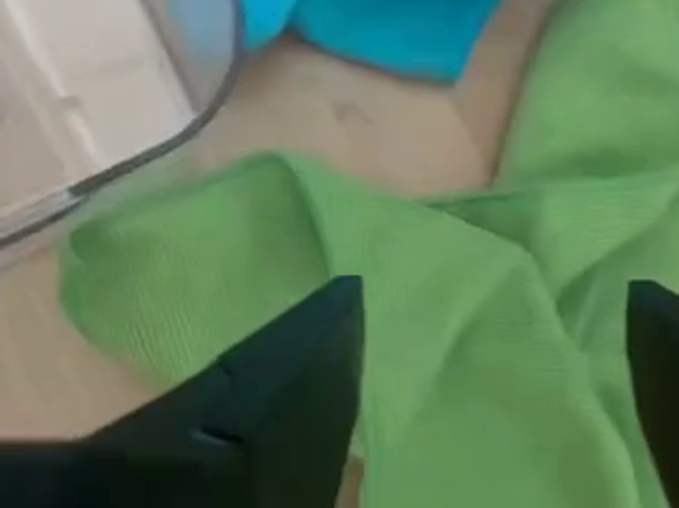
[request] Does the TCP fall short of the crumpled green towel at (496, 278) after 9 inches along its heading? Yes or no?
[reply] no
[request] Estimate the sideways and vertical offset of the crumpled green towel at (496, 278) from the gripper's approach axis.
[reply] right by 0.3 inches, then down by 2.1 inches
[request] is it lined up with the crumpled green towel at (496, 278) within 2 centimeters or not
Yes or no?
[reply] no
